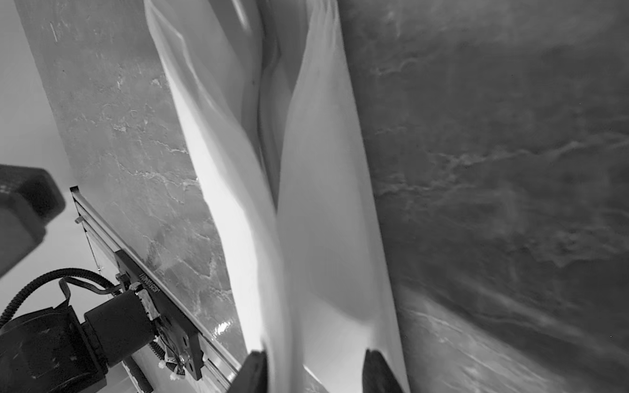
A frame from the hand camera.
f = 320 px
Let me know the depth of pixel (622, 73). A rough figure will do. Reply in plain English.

Depth: 6 cm.

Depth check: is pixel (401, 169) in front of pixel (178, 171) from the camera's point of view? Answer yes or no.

Yes.

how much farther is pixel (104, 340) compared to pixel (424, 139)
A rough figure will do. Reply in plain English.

Pixel (104, 340) is 23 cm farther back.

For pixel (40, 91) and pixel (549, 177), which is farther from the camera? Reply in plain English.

Probably pixel (40, 91).

